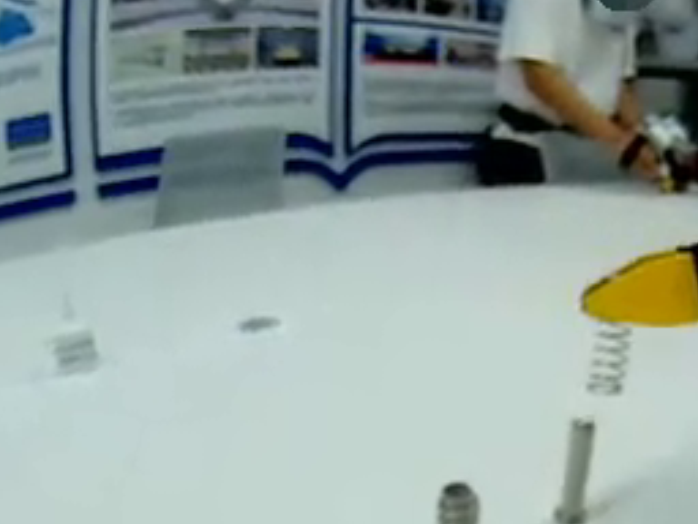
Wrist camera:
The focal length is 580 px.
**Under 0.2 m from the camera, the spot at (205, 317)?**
Nope

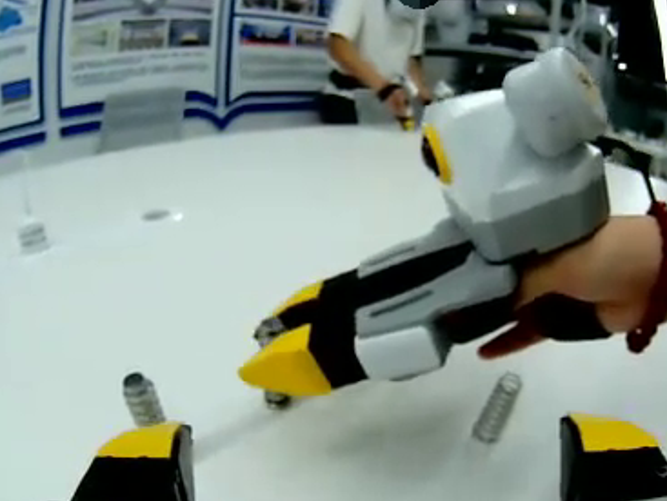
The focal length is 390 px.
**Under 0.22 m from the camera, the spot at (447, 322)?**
Yep

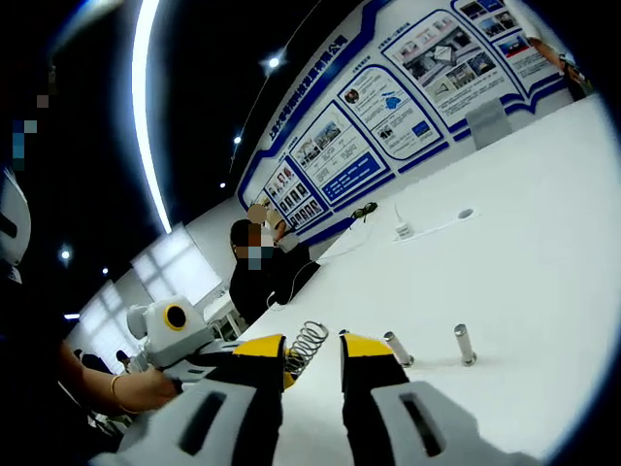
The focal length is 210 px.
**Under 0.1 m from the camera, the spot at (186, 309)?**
Nope

